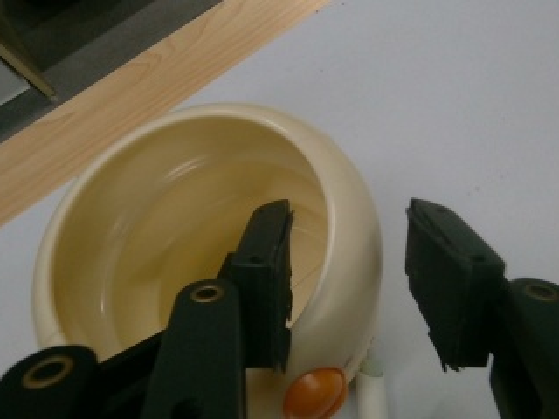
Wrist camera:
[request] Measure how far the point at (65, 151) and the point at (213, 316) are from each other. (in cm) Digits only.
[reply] 28.4
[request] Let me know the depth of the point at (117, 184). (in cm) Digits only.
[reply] 11.8
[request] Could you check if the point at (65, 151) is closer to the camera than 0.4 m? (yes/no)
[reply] Yes.
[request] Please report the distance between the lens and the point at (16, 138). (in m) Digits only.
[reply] 0.312
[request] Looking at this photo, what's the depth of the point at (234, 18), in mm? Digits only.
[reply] 324
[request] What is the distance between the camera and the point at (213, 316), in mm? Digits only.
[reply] 62
